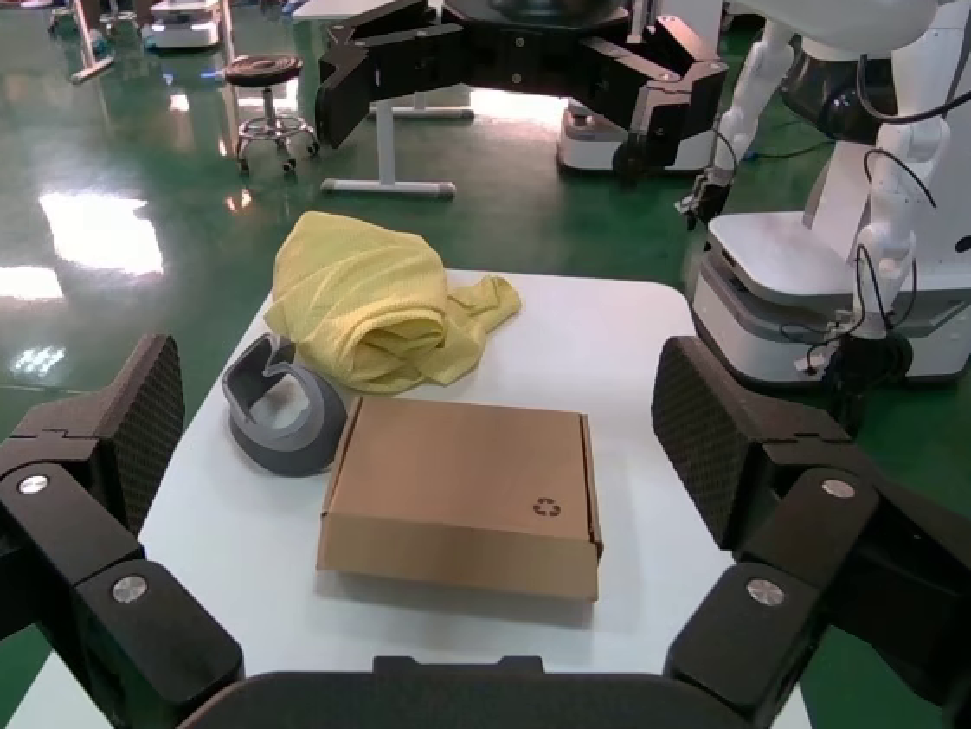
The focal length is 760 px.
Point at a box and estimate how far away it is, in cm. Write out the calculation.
Location: (462, 499)
Edge pixels: (331, 478), (596, 508)
Span in the image = √((596 - 331)² + (508 - 478)²) = 267 px
Actual span ≈ 23.4 cm
Distance = focal length · actual span / span in the image = 760 · 23.4 / 267 = 66.6 cm
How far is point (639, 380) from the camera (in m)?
0.912
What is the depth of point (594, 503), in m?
0.663
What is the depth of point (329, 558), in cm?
63.5
